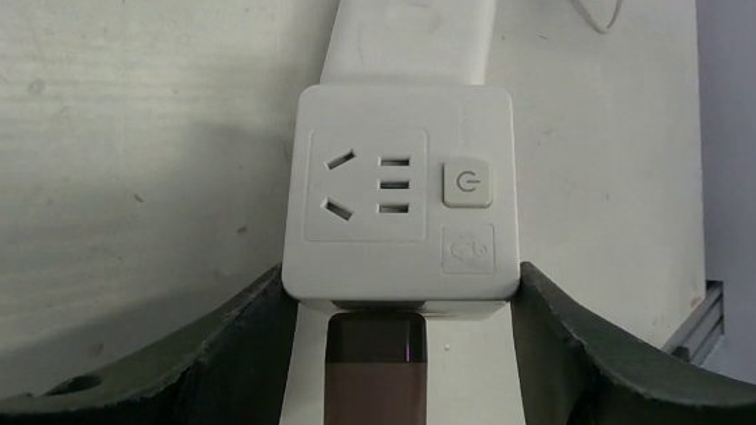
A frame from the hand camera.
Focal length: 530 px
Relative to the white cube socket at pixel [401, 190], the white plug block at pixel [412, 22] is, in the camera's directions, 1 millimetre to the right, 55 millimetres up and 39 millimetres forward.
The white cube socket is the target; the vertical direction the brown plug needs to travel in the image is up.
